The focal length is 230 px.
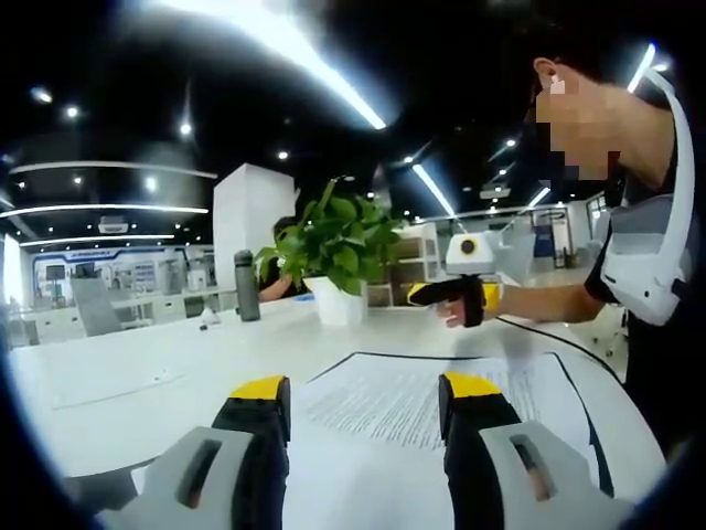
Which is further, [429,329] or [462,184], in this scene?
[462,184]

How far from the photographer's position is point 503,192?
188.05 inches

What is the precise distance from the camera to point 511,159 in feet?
11.540

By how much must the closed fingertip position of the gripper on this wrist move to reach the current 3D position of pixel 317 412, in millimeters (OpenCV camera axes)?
(-42, 95, 80)

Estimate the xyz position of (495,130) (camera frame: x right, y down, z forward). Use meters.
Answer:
(2.127, -2.179, 2.749)

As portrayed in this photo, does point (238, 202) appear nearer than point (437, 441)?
No

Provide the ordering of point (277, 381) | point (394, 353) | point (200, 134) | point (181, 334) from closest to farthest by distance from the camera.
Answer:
point (277, 381) → point (394, 353) → point (181, 334) → point (200, 134)

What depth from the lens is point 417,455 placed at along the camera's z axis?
0.426 feet

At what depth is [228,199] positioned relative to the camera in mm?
3107

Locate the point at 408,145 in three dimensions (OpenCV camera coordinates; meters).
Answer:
(0.767, -1.981, 3.310)

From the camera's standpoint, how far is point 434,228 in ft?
2.504

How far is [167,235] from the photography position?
424.8 cm

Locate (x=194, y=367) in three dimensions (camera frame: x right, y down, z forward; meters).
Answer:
(-0.291, 0.171, 0.307)

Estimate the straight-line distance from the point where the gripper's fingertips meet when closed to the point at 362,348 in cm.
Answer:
28.3

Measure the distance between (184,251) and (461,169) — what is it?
6564 mm

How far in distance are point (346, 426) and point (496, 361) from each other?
21.0 centimetres

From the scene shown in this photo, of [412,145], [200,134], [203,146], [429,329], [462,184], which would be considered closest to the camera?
[429,329]

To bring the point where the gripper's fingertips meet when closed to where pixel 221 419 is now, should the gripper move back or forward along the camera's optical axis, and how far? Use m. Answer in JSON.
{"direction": "back", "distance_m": 0.060}

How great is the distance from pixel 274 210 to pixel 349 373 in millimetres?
3531

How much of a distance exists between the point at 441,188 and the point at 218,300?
4831 millimetres

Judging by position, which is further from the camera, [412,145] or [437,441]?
[412,145]

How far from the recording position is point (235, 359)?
0.360 metres

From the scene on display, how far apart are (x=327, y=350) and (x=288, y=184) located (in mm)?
3846

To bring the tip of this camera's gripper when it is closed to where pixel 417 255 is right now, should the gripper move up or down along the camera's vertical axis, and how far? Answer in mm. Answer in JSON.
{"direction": "up", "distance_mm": 90}

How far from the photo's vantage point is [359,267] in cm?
49.6

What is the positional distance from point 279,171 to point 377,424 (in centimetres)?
406.5

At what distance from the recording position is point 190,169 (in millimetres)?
2850
